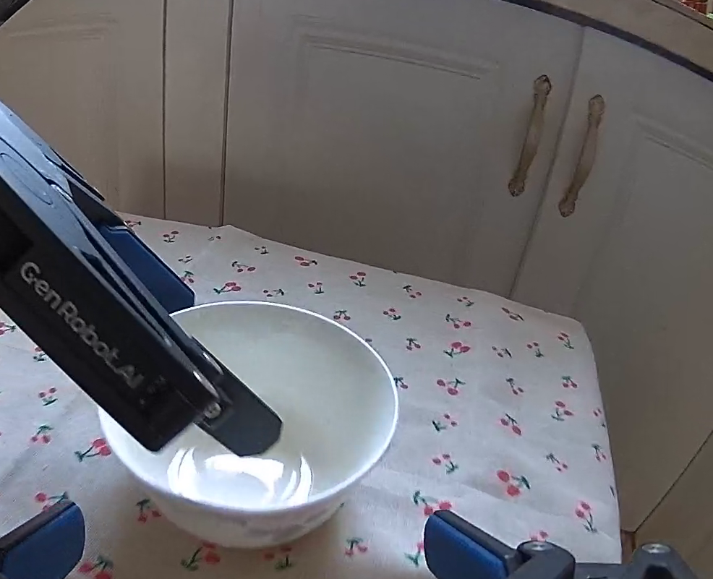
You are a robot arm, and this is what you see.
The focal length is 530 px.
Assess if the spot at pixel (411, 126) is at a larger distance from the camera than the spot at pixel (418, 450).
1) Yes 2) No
1
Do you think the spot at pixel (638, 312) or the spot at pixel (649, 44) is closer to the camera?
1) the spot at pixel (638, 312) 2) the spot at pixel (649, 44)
2
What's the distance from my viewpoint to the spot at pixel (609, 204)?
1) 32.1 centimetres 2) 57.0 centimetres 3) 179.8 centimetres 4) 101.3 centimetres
2
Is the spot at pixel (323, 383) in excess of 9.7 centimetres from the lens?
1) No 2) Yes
2
